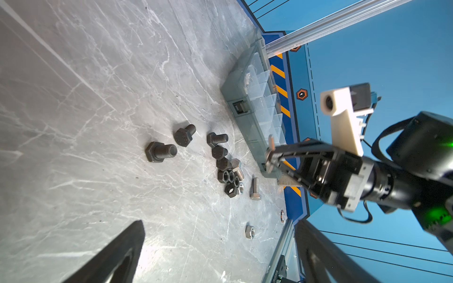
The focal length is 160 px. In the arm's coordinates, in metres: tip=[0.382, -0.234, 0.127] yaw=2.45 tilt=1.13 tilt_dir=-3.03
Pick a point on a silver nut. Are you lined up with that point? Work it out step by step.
Silver nut: at (249, 229)
Going straight down, the gripper lands at: (123, 211)
Offset right in the picture ≈ 0.274 m
Offset up in the picture ≈ -0.073 m
Picture right, in the arm's axes = (cos(yaw), sin(yaw)) = (cos(2.45), sin(2.45)) = (-0.770, 0.638)
Picture up, in the arm's axes = (-sin(yaw), cos(yaw)) = (-0.638, -0.770)
Move = offset right * picture right + offset up * picture up = 0.274 * (-0.770, 0.638) + (-0.073) * (-0.638, -0.770) = (-0.164, 0.231) m
Goal = tip + move = (0.382, -0.234) + (-0.164, 0.231) = (0.218, -0.003) m
Distance to move = sqrt((-0.164)^2 + 0.231^2) = 0.283 m
Lined up (within 0.02 m)? 0.283 >= 0.02, so no
